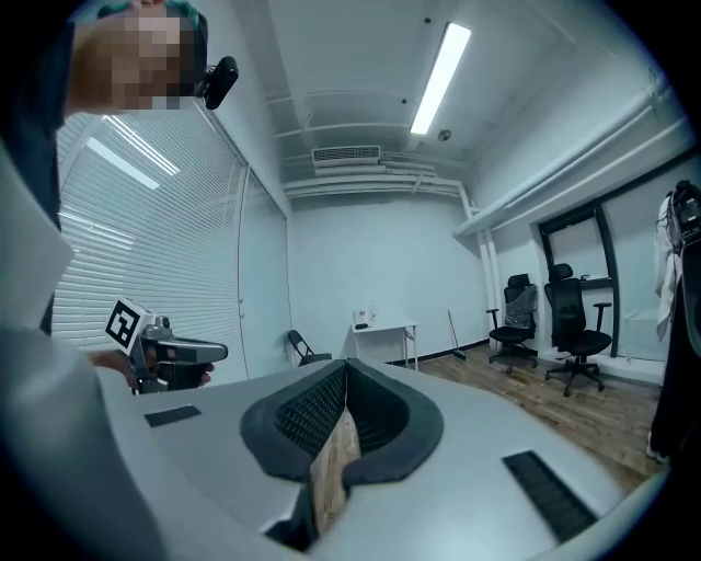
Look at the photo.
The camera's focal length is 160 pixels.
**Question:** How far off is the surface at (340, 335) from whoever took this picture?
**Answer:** 2.4 m

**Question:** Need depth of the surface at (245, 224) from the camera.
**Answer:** 1.3 m

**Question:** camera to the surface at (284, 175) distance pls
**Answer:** 2.3 m

